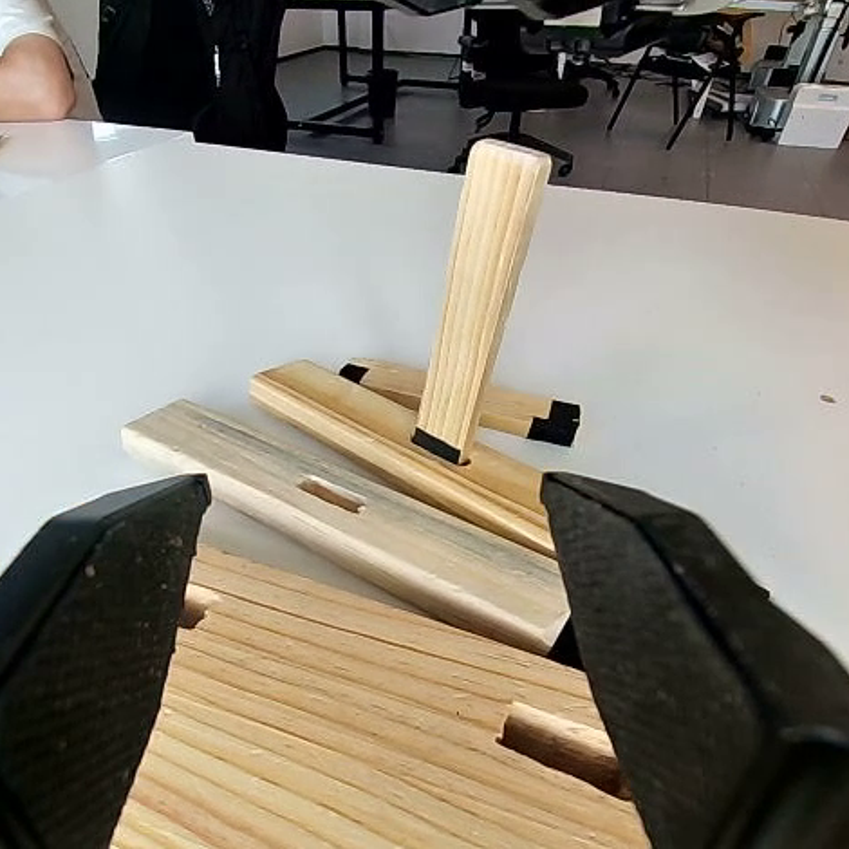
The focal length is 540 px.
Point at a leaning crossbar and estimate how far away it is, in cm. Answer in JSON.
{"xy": [485, 298], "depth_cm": 20.2}
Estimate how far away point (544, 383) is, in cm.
31.4
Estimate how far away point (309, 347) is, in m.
0.34
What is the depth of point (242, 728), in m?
0.15
